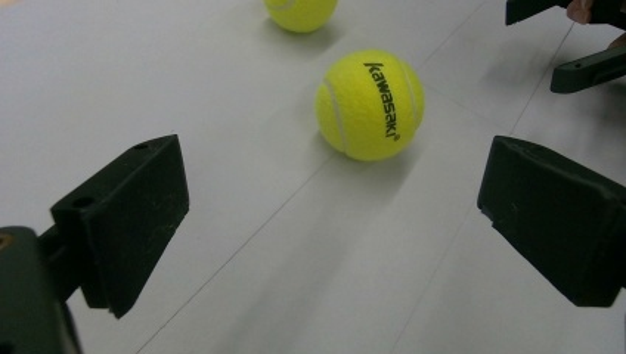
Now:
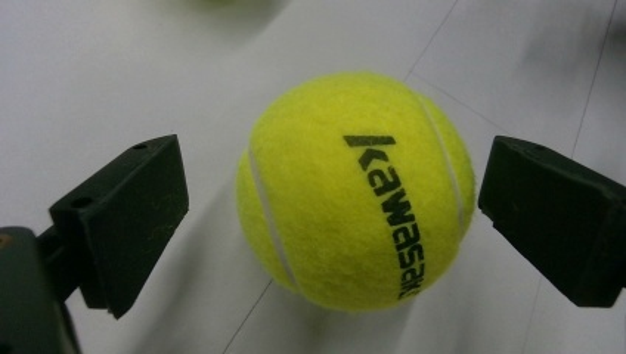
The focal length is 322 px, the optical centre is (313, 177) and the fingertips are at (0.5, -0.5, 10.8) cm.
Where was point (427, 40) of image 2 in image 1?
[423, 61]
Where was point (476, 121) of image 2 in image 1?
[450, 104]
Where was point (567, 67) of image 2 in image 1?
[517, 80]
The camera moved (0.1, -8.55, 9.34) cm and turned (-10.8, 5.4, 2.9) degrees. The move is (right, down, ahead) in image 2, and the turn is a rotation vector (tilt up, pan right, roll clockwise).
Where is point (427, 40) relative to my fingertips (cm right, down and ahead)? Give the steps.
In image 1: (423, 61)
Lens distortion: small
With the camera's turn undone = (423, 61) rotated by (10.8, -5.4, -2.9) degrees = (391, -14)
Parallax in y = -14 − 40 = -54 px
Pixels from centre = -14 − 177 = -191 px
Depth = (focal length × move down − pixels from centre × move ahead) ÷ parallax = (322 × (-8.55) − (-191) × 9.34) ÷ (-54) = (-2753.1 − (-1783.94)) ÷ (-54) = -969.16 ÷ (-54) = 17.9 cm
Right of the camera = (x − centre x) × depth ÷ focal length = (427 − 313) × 17.9 ÷ 322 = 6.3 cm
Down from the camera = (y − centre y) × depth ÷ focal length = (40 − 177) × 17.9 ÷ 322 = -7.6 cm
Offset = (right, down, depth) − fingertips = (6.3, -7.6, 17.9) − (0.5, -0.5, 10.8) = (5.8, -7.1, 7.1) cm
Between the fingers? no
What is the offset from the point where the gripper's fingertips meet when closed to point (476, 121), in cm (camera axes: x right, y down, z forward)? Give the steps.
In image 1: (450, 104)
Lens distortion: small
With the camera's turn undone = (450, 104) rotated by (10.8, -5.4, -2.9) degrees = (417, 34)
Parallax in y = 34 − 121 = -87 px
Pixels from centre = 34 − 177 = -143 px
Depth = (focal length × move down − pixels from centre × move ahead) ÷ parallax = (322 × (-8.55) − (-143) × 9.34) ÷ (-87) = (-2753.1 − (-1335.62)) ÷ (-87) = -1417.48 ÷ (-87) = 16.3 cm
Right of the camera = (x − centre x) × depth ÷ focal length = (476 − 313) × 16.3 ÷ 322 = 8.3 cm
Down from the camera = (y − centre y) × depth ÷ focal length = (121 − 177) × 16.3 ÷ 322 = -2.8 cm
Offset = (right, down, depth) − fingertips = (8.3, -2.8, 16.3) − (0.5, -0.5, 10.8) = (7.8, -2.3, 5.5) cm
Between the fingers? no
